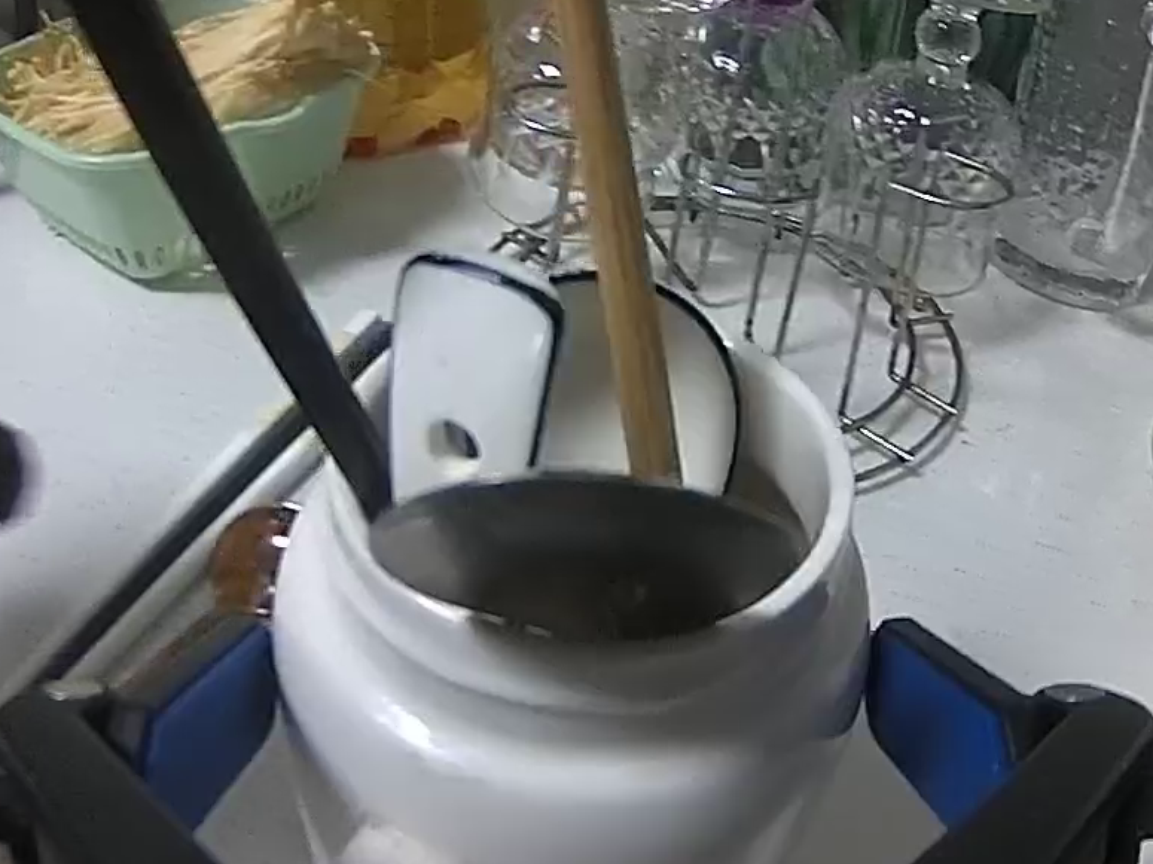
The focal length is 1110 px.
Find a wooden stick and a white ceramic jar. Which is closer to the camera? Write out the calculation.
Wooden stick: at (627, 348), depth ≈ 12.4 cm
White ceramic jar: at (610, 785), depth ≈ 10.3 cm
Comparison: 10.3 < 12.4
Closer to the camera: white ceramic jar
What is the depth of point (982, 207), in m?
0.333
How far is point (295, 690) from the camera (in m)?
0.118
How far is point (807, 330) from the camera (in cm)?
37.7
